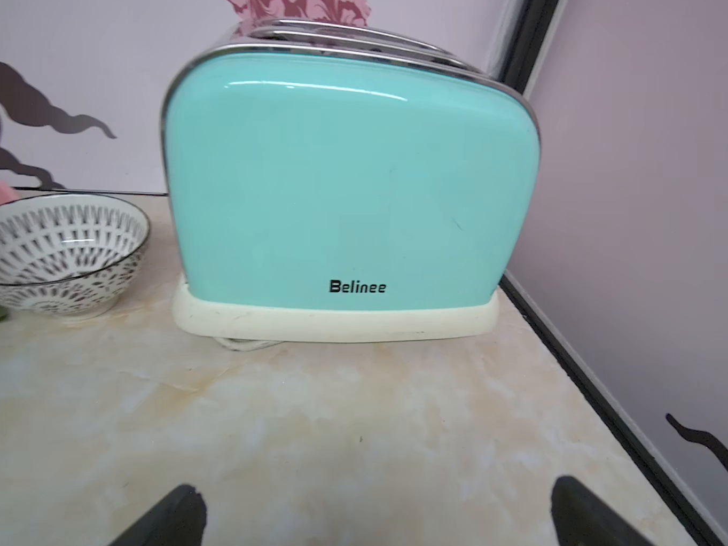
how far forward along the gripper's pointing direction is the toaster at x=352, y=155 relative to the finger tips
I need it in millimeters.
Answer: Approx. 161 millimeters
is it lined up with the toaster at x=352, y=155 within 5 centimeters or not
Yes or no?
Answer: No
